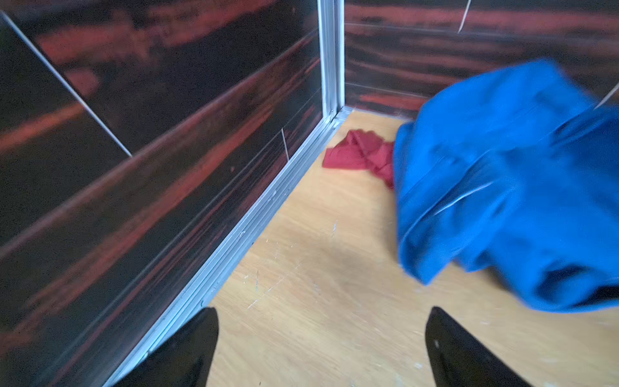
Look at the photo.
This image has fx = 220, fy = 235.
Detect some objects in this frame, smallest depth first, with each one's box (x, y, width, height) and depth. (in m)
- blue cloth: [394, 60, 225, 253], 0.231 m
- red cloth: [322, 129, 72, 60], 0.410 m

